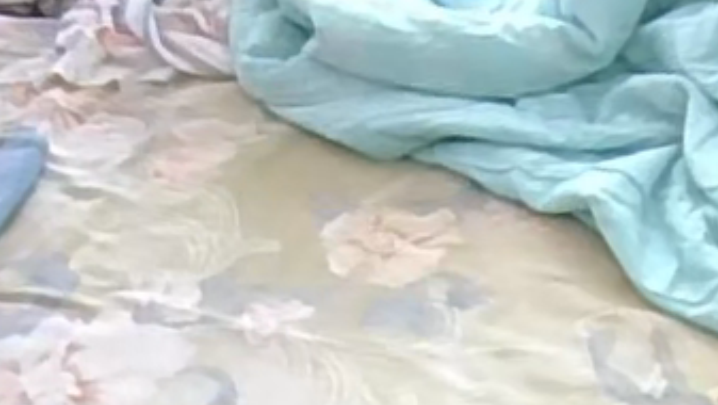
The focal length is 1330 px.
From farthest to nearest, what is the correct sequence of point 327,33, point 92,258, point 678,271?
point 327,33, point 92,258, point 678,271

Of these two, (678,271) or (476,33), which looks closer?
(678,271)

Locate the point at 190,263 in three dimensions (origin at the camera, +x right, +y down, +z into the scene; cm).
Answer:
(-12.9, 4.7, 102.3)

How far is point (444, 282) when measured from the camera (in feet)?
3.168

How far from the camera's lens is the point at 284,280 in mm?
987

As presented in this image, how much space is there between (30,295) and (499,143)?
382 millimetres

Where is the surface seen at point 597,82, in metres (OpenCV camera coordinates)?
(0.196, -0.099, 1.088)

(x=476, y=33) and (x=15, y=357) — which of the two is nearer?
(x=15, y=357)

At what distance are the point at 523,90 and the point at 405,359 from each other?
30.2 cm

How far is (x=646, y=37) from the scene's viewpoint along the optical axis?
109.4 centimetres

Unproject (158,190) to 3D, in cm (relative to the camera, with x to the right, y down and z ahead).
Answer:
(-16.9, -1.0, 112.3)

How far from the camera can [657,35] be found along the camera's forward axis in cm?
107.3

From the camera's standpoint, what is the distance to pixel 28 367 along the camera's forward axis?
92.5cm

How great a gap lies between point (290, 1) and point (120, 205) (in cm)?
27.1

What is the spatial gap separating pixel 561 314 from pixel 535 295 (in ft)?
0.089

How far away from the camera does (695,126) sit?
98.9cm

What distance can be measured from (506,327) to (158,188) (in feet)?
1.176

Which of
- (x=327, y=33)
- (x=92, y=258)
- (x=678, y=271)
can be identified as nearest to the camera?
(x=678, y=271)

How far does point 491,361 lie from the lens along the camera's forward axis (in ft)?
2.890

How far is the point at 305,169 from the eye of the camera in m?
1.123

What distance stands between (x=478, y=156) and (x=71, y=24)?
0.529 metres

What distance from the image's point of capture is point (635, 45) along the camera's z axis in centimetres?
110.3

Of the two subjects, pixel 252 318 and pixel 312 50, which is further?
pixel 312 50
